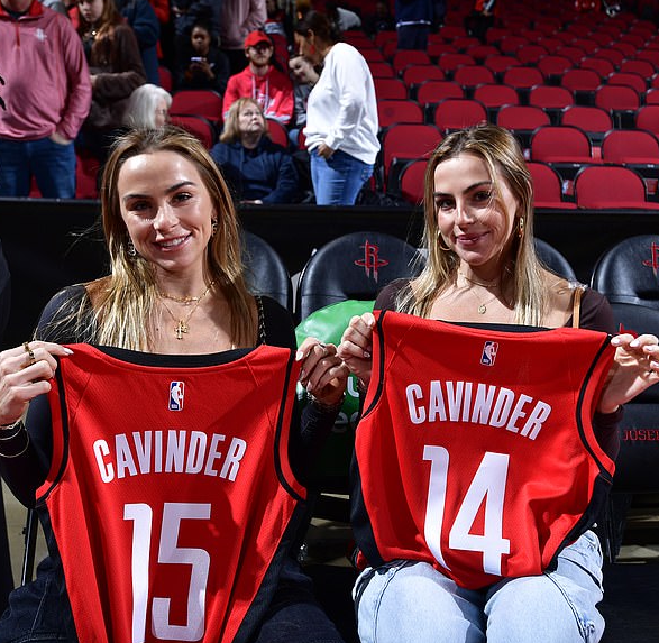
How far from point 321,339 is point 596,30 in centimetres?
1248

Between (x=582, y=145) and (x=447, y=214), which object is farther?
(x=582, y=145)

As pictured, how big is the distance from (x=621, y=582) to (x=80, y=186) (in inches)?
171

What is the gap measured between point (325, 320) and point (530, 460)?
0.81m

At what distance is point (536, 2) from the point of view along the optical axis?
15.3 metres

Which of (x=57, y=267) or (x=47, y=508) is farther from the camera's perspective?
(x=57, y=267)

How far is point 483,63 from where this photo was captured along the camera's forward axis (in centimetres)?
1039

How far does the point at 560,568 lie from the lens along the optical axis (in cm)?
185

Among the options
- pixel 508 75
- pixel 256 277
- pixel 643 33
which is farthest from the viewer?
pixel 643 33

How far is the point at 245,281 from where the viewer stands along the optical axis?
2159mm

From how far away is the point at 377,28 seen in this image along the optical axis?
477 inches

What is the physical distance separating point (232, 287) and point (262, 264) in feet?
3.58

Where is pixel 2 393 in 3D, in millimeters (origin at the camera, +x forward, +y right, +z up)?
(1673, -636, -140)

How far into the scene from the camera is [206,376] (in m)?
1.79

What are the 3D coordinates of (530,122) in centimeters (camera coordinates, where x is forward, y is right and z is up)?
(766, 178, 176)

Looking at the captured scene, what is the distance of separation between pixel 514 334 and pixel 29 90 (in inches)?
140

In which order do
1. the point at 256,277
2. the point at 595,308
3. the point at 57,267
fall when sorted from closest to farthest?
the point at 595,308 → the point at 256,277 → the point at 57,267

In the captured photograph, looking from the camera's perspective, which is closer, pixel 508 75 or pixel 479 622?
pixel 479 622

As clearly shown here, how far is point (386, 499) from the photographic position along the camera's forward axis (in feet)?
6.13

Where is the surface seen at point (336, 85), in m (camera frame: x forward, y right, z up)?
(4.66, 0.04, 1.27)

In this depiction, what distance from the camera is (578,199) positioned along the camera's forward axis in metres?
5.60

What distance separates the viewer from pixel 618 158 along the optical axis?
6910 mm

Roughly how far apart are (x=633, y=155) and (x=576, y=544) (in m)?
5.66
